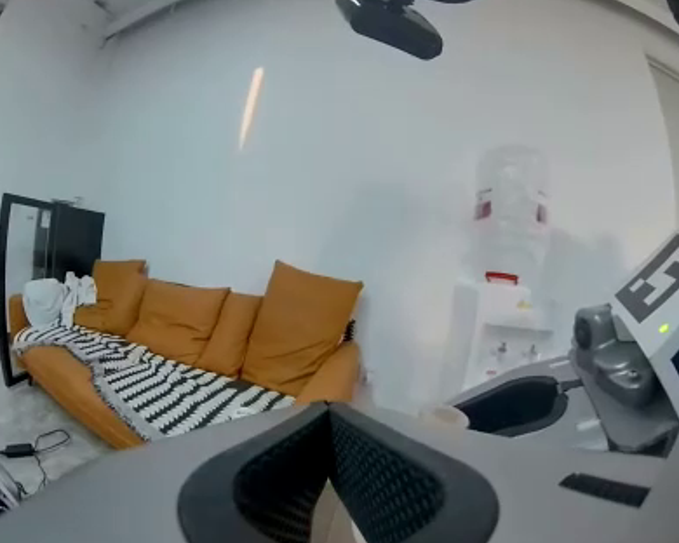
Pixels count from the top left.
Input: The orange sofa @ column 202, row 336 is how far from the surface at column 502, row 82?
Output: 183.9 centimeters
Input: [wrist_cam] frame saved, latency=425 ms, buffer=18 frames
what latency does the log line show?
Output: the log shows a latency of 425 ms.
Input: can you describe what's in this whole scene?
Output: it's a bright room with an orange-brown sofa along the wall, with a throw and some cushions on it. a water dispenser stands to the right of it, and there's a dark cabinet or mirror-like thing at the far left. dark gripper fingers fill the bottom of the view, with another piece of grey equipment and a black and white marker on the right.
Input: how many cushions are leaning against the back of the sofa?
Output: four cushions
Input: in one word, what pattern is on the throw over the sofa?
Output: stripes
